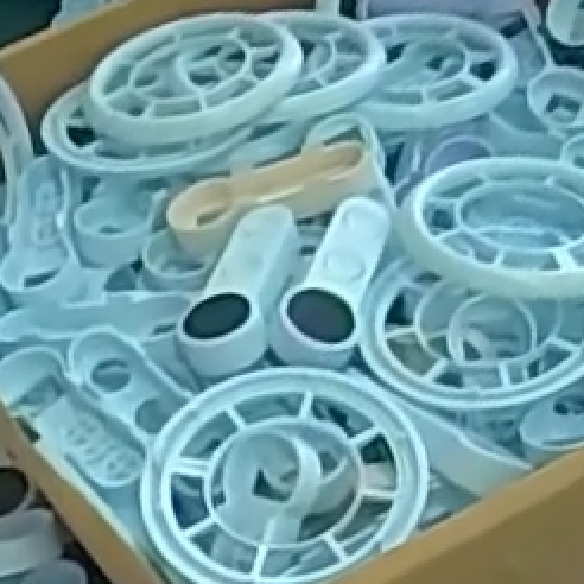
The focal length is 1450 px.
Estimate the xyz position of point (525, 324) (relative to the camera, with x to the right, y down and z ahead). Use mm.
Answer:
(51, 7, 316)

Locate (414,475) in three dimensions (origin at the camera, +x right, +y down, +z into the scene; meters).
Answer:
(0.025, 0.037, 0.288)

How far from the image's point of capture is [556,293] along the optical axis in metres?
0.313

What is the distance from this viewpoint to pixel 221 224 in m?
0.350

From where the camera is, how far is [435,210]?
1.112 feet

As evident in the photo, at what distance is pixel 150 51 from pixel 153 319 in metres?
0.091

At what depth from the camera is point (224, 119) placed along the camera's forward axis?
0.362 m

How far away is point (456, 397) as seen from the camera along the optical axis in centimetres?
30.4

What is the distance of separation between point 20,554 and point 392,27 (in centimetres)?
17.2

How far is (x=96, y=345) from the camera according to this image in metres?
0.327

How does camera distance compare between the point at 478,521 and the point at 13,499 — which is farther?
the point at 13,499

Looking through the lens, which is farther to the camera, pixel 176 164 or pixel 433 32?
pixel 433 32

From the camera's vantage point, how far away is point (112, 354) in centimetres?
32.7

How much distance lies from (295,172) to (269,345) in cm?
5.4

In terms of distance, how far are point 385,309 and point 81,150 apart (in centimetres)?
9.6

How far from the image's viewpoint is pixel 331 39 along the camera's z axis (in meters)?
0.396

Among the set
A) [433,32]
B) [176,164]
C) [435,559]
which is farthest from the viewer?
[433,32]

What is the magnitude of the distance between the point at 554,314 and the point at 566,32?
0.376ft

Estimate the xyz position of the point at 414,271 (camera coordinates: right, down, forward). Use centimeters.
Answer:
(2.8, -0.5, 33.3)

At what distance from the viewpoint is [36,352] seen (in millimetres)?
332

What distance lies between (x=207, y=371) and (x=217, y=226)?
1.88 inches

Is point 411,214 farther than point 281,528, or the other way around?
point 411,214

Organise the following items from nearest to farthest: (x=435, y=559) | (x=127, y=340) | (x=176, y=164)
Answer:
1. (x=435, y=559)
2. (x=127, y=340)
3. (x=176, y=164)
